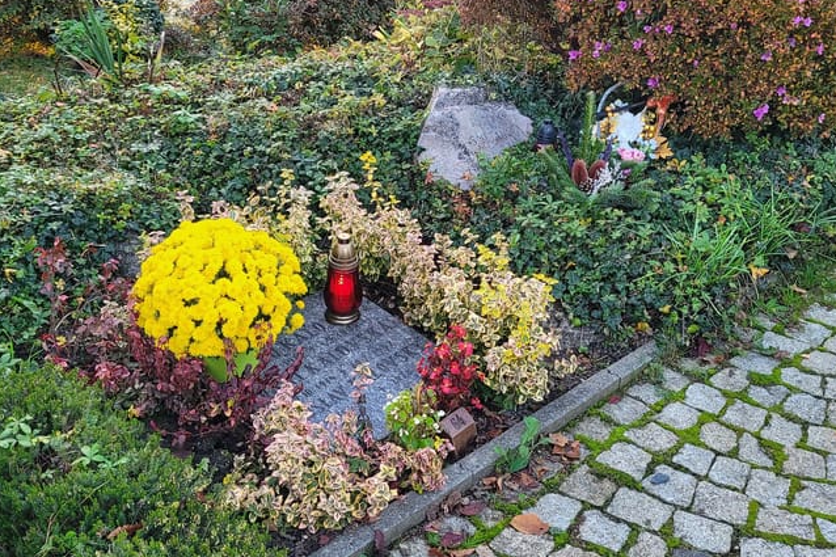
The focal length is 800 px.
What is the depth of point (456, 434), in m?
3.756
